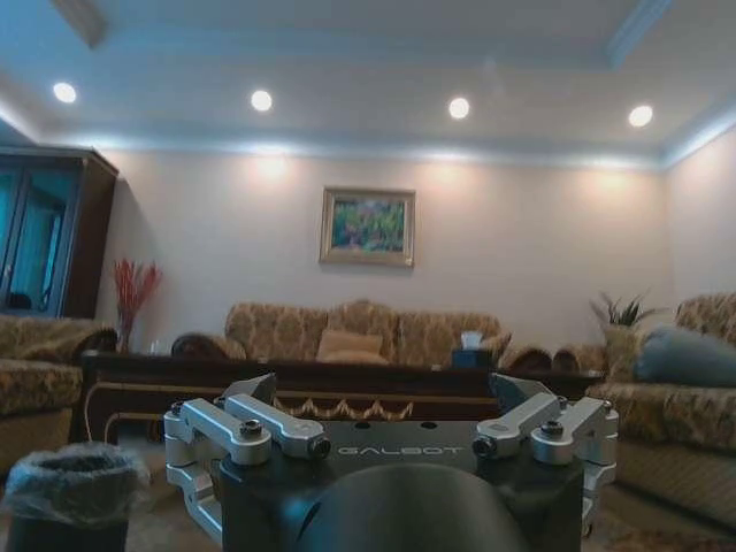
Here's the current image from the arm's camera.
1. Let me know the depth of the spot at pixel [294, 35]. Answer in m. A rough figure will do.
3.1 m
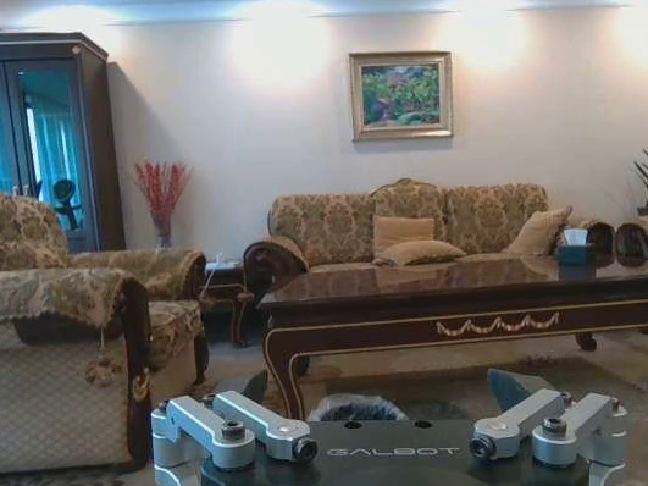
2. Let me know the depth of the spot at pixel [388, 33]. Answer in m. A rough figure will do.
3.9 m
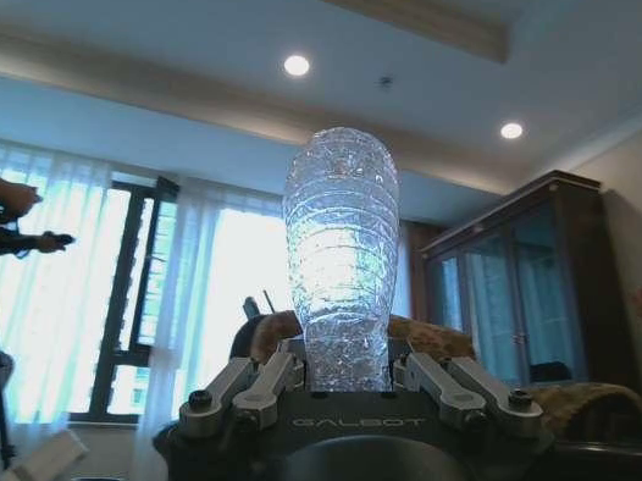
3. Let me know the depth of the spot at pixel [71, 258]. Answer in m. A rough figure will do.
3.5 m
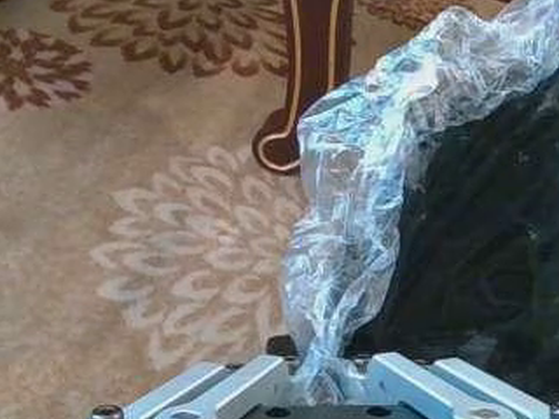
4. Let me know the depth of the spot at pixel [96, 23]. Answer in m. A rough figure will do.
1.1 m
